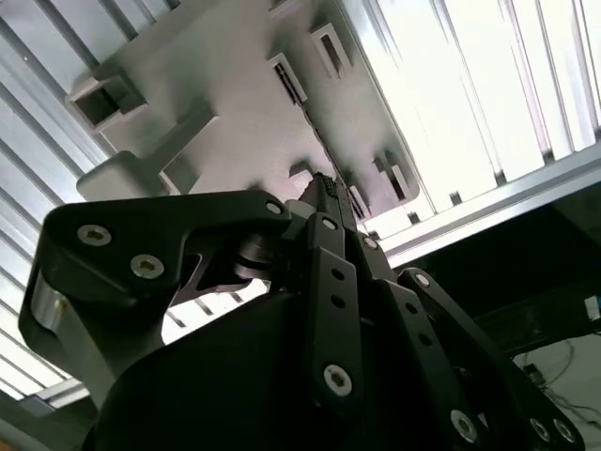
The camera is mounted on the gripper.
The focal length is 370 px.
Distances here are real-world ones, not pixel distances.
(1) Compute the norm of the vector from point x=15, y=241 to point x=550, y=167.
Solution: 50.4 centimeters.
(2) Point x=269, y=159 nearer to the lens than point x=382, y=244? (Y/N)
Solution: Y.
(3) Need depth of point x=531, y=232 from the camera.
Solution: 114.4 centimeters.
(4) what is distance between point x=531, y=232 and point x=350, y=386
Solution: 129.0 centimeters.
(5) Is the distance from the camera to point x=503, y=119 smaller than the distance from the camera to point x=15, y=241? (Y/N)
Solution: Y.
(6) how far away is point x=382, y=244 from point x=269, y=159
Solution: 13.5 centimeters.
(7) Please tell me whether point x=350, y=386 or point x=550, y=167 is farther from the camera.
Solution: Point x=550, y=167.
